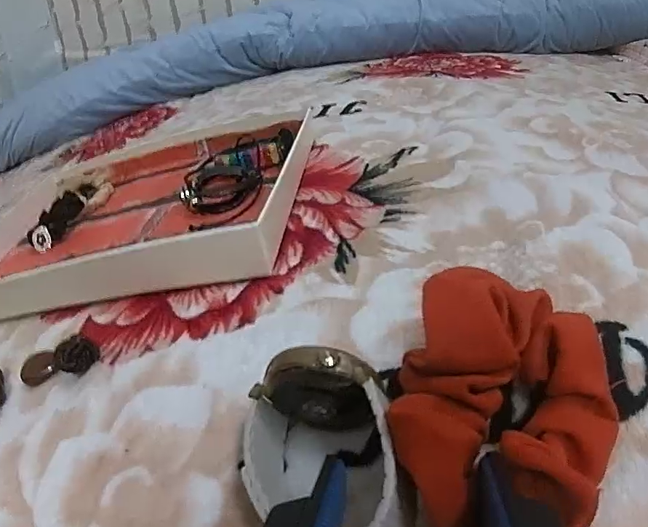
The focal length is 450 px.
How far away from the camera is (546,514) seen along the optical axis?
0.073 meters

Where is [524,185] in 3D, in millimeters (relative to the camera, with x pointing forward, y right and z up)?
(282, 133, 58)

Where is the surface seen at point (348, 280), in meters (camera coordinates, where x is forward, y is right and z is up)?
(0.239, 0.013, -0.009)

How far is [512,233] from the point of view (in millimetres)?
240

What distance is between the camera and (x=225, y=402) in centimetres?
18.4

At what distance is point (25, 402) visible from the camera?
21.3 centimetres

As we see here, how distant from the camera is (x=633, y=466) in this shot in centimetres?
11.1

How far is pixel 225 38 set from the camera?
0.799 meters

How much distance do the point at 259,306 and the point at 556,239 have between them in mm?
165

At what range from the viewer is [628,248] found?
0.676 ft

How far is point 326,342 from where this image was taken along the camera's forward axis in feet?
0.662

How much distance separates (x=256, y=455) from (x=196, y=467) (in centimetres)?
3.4

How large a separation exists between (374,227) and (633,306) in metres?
0.158

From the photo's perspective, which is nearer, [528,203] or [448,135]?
[528,203]

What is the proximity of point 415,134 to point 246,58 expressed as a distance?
1.810 feet

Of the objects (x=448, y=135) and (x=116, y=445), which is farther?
(x=448, y=135)

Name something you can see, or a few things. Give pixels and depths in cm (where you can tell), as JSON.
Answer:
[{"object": "watch", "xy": [321, 394]}, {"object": "tray", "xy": [263, 234], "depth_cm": 24.2}, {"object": "blanket", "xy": [554, 176], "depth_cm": 28.6}, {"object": "orange scrunchie", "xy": [494, 394]}]

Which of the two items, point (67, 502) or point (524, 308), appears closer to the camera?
point (524, 308)
